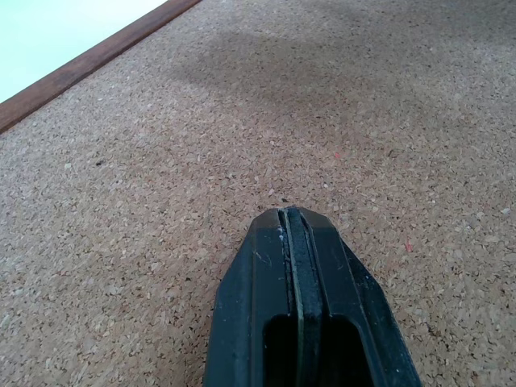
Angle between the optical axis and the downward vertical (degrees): 36
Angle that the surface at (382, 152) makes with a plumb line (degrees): 90
